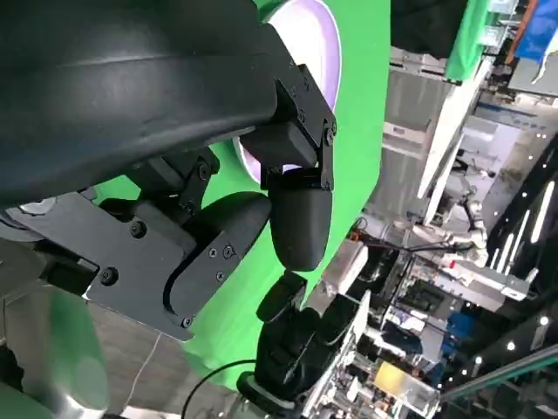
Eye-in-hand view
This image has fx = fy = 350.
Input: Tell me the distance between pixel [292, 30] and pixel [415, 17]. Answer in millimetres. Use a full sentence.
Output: The estimated distance from pixel [415, 17] to pixel [292, 30] is 807 millimetres.
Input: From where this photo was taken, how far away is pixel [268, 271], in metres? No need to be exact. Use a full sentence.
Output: Pixel [268, 271] has a depth from the camera of 0.55 metres.
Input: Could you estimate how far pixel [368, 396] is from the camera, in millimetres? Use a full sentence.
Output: Pixel [368, 396] sits 3129 millimetres from the camera.
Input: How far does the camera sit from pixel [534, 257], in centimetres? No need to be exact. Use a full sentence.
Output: Pixel [534, 257] has a depth from the camera of 396 centimetres.
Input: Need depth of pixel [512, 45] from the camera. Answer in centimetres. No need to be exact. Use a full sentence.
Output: The distance from the camera to pixel [512, 45] is 100 centimetres.
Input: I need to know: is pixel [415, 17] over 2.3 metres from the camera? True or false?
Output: false
